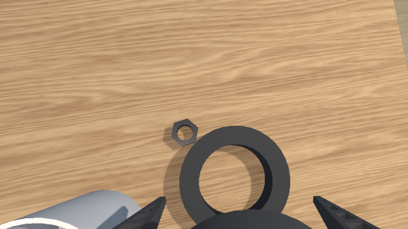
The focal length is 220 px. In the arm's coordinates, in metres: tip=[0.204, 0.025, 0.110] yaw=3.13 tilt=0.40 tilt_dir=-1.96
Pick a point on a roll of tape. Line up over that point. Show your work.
Roll of tape: at (263, 153)
Where the gripper would land: (221, 183)
Gap right in the picture ≈ 0.041 m
Gap up in the picture ≈ 0.033 m
Picture right, in the arm's axes = (cos(yaw), sin(yaw)) = (cos(3.13), sin(3.13)) = (-1.000, 0.012)
Picture up, in the arm's axes = (-sin(yaw), cos(yaw)) = (-0.012, -1.000)
Move = gap right × picture right + gap up × picture up = 0.041 × (-1.000, 0.012) + 0.033 × (-0.012, -1.000) = (-0.041, -0.033) m
Goal = tip + move = (0.204, 0.025) + (-0.041, -0.033) = (0.163, -0.008) m
Length of the move = √((-0.041)² + (-0.033)²) = 0.053 m
Lined up to begin with (within 0.02 m)? 0.053 ≥ 0.02, so no
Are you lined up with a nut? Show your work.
Nut: at (184, 123)
Where the gripper would land: (221, 183)
Gap right in the picture ≈ -0.041 m
Gap up in the picture ≈ 0.064 m
Picture right, in the arm's axes = (cos(yaw), sin(yaw)) = (cos(3.13), sin(3.13)) = (-1.000, 0.012)
Picture up, in the arm's axes = (-sin(yaw), cos(yaw)) = (-0.012, -1.000)
Move = gap right × picture right + gap up × picture up = -0.041 × (-1.000, 0.012) + 0.064 × (-0.012, -1.000) = (0.040, -0.064) m
Goal = tip + move = (0.204, 0.025) + (0.040, -0.064) = (0.244, -0.039) m
Length of the move = √(0.040² + (-0.064)²) = 0.075 m
Lined up (within 0.02 m)? 0.075 ≥ 0.02, so no
